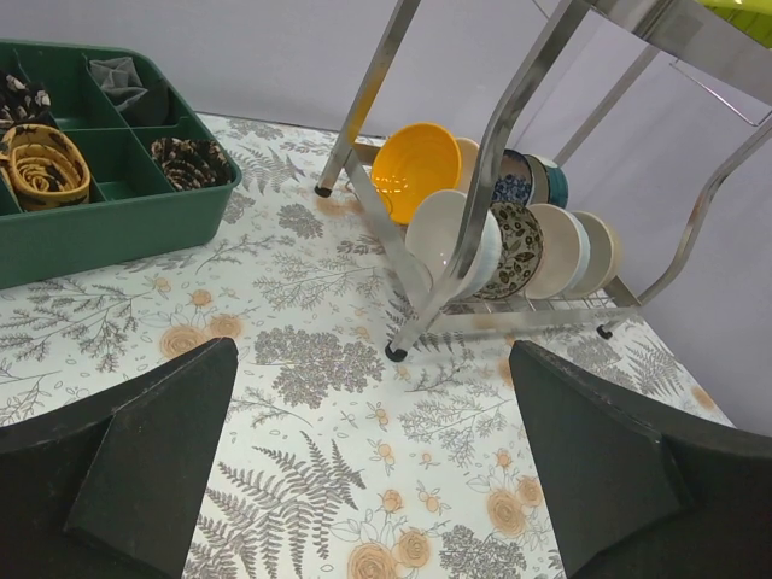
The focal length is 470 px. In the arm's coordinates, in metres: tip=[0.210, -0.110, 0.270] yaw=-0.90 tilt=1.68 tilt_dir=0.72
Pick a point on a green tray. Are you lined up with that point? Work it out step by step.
Green tray: pixel (135, 217)
Where the gripper would land if lowered straight down: (212, 574)
Gap right in the image ≈ -0.136 m
Gap up in the image ≈ 0.233 m
Image right, in the arm's axes = (cos(yaw), sin(yaw)) = (cos(-0.90), sin(-0.90)) = (0.622, -0.783)
Image up, in the arm's axes = (-sin(yaw), cos(yaw)) = (0.783, 0.622)
Move = gap right · image right + gap up · image up = -0.136 · (0.622, -0.783) + 0.233 · (0.783, 0.622) = (0.098, 0.251) m
Target = tip + move = (0.210, -0.110) + (0.098, 0.251) = (0.308, 0.141) m
Length of the move = √(0.098² + 0.251²) = 0.269 m
Lined up (within 0.02 m)? 0.269 ≥ 0.02, so no
